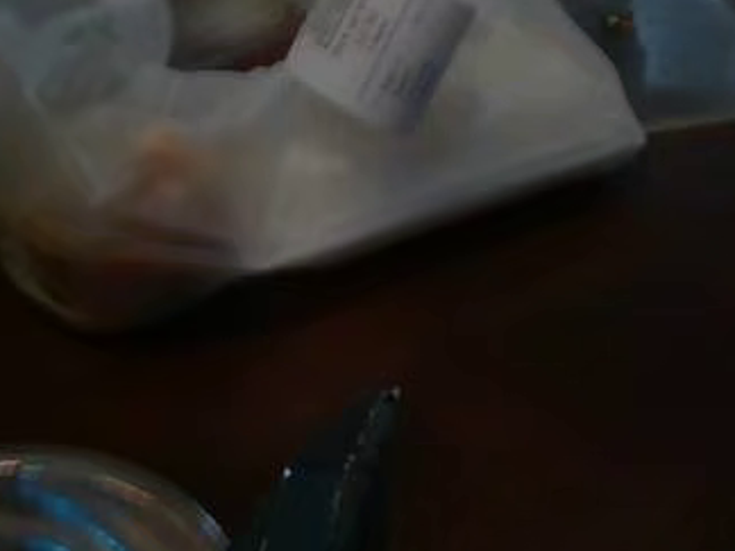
How much deeper does the spot at pixel (198, 10) sit in the image than the spot at pixel (218, 264) (meters)? 0.099
How much deeper does the spot at pixel (121, 280) sit in the image than the spot at pixel (513, 475) (meters)? 0.065
Where along the depth axis is the spot at pixel (12, 14), counting from the camera (meters)? 0.356
how far is the spot at pixel (12, 14) from the spot at pixel (121, 280) in real life
I need it in meters. 0.103
Need depth of the spot at pixel (182, 221) from the camera. I need it in meters. 0.340
